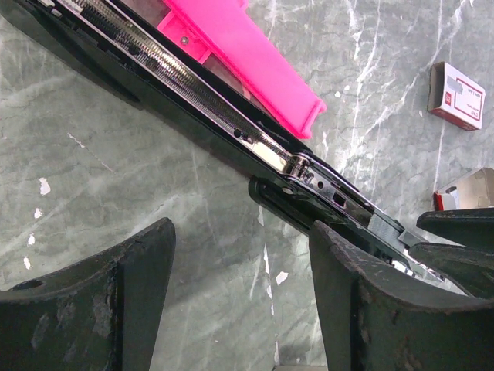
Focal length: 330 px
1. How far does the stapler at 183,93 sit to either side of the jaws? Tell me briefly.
2.4 cm to the left, approximately.
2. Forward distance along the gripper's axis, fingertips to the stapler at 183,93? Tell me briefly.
About 3.7 cm.
